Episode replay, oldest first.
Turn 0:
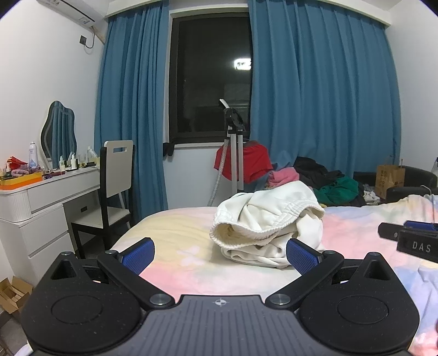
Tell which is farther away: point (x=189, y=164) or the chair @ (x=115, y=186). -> point (x=189, y=164)
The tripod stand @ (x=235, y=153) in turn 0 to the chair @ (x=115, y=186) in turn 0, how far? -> 0.86 metres
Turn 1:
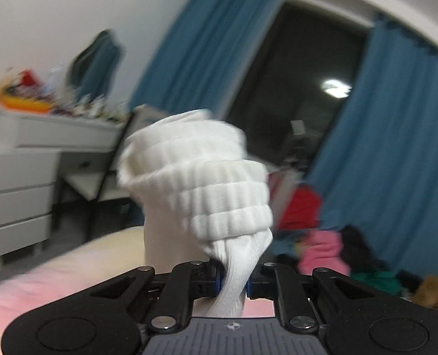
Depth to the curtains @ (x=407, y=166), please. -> 1.35 metres
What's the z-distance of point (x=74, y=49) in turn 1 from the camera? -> 1.18 metres
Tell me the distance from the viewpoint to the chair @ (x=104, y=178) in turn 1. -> 1.15 metres
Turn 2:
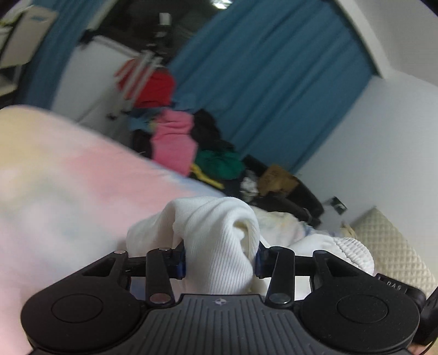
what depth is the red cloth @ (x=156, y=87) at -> 1.11 metres
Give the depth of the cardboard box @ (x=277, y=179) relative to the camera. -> 1.80 metres
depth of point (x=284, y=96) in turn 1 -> 1.75 metres
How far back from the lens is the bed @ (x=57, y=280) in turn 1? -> 0.30 metres
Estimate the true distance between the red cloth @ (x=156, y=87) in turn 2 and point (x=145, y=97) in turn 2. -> 0.09 metres
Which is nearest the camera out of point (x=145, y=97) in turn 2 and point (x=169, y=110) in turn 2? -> point (x=145, y=97) in turn 2
